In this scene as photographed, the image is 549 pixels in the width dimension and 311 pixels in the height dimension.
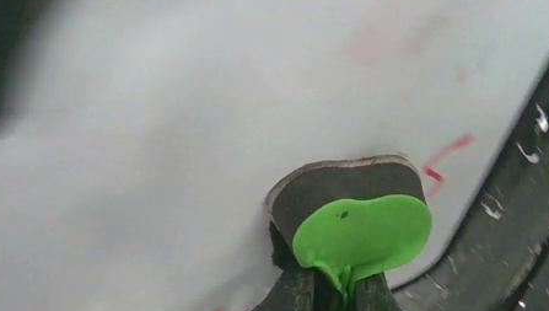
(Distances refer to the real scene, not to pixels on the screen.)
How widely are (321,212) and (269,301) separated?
0.023 metres

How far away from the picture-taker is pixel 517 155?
0.823ft

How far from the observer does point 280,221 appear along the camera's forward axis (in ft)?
0.404

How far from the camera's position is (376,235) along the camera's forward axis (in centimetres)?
11.9

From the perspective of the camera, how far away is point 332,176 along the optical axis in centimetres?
11.9

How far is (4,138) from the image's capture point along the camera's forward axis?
89 mm

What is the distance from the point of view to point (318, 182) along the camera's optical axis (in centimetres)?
11.9

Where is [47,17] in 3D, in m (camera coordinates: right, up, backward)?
(-0.030, 0.018, -0.077)

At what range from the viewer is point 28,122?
0.290 ft

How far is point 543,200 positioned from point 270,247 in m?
0.173

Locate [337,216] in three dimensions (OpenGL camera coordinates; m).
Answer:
(0.014, -0.014, -0.116)

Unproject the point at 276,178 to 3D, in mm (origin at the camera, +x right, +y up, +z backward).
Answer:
(1, -6, -123)

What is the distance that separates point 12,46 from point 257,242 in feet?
0.256

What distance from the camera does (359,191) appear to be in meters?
0.116

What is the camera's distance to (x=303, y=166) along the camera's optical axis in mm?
123
